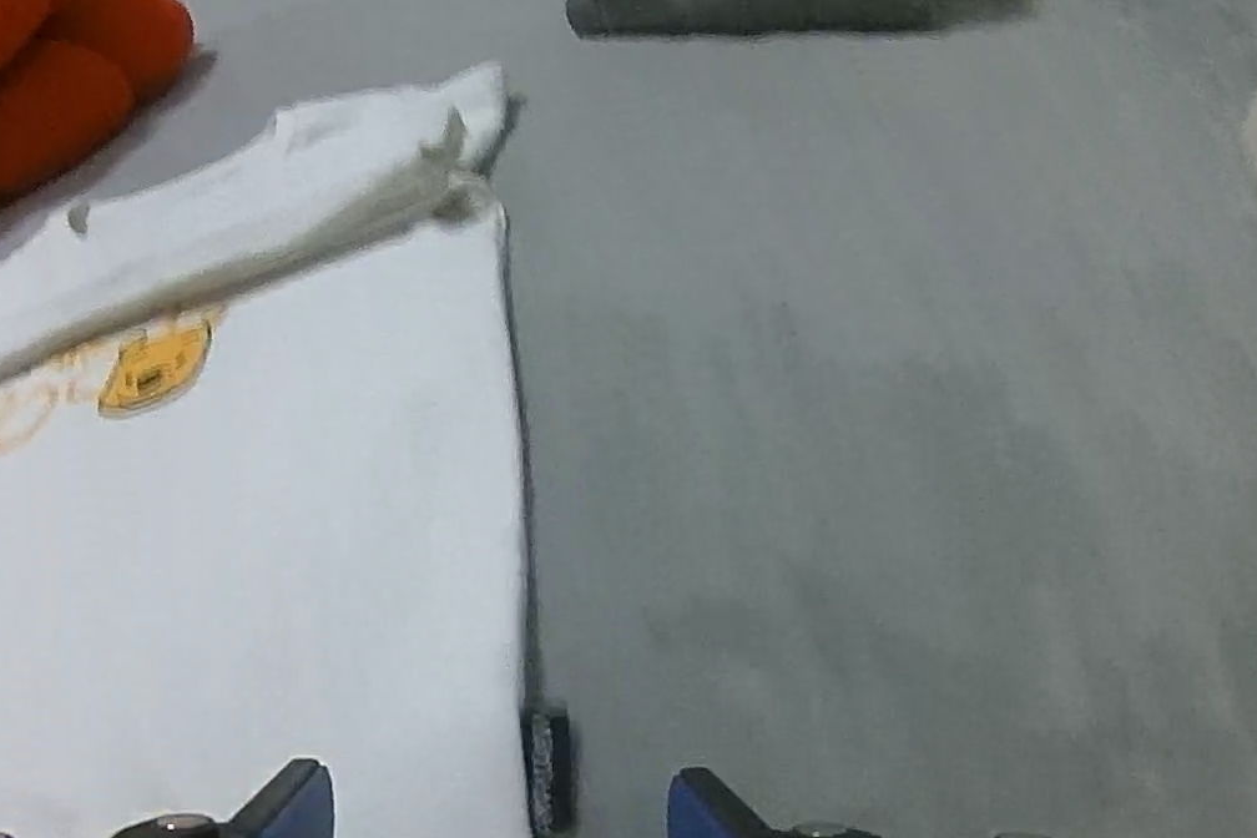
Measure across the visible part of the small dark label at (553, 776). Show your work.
Real size ≈ 2.7 cm
Edge pixels: (546, 705), (559, 836)
Size in pixels = √((559 − 546)² + (836 − 705)²) = 132 px
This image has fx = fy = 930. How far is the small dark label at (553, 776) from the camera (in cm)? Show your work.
Distance = focal length × real size ÷ size in pixels = 930 × 2.7 ÷ 132 = 19.0 cm
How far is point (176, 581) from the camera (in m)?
0.243
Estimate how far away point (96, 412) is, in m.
0.316
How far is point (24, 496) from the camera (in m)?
0.298
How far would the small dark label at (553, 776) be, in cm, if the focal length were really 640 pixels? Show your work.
Distance = focal length × real size ÷ size in pixels = 640 × 2.7 ÷ 132 = 13.1 cm
